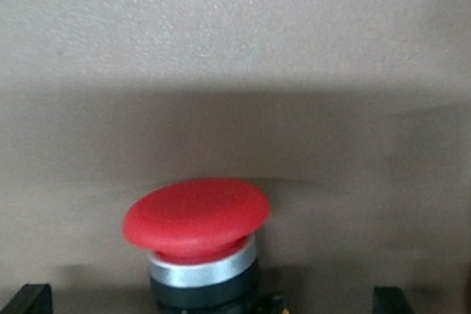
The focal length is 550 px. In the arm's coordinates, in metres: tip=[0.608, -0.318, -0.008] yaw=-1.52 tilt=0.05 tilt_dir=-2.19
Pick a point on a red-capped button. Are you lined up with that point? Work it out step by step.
Red-capped button: pixel (198, 220)
Spot straight below the gripper: (214, 298)
Offset right in the image ≈ -0.002 m
Offset up in the image ≈ 0.034 m
Image right, in the arm's axes = (cos(yaw), sin(yaw)) = (cos(-1.52), sin(-1.52)) = (0.051, -0.999)
Image up, in the arm's axes = (-sin(yaw), cos(yaw)) = (0.999, 0.051)
Move = offset right × image right + offset up × image up = -0.002 × (0.051, -0.999) + 0.034 × (0.999, 0.051) = (0.034, 0.004) m
New position = tip + move = (0.608, -0.318) + (0.034, 0.004) = (0.642, -0.314) m
Length of the move = √(0.034² + 0.004²) = 0.034 m
Lined up (within 0.02 m)? 0.034 ≥ 0.02, so no
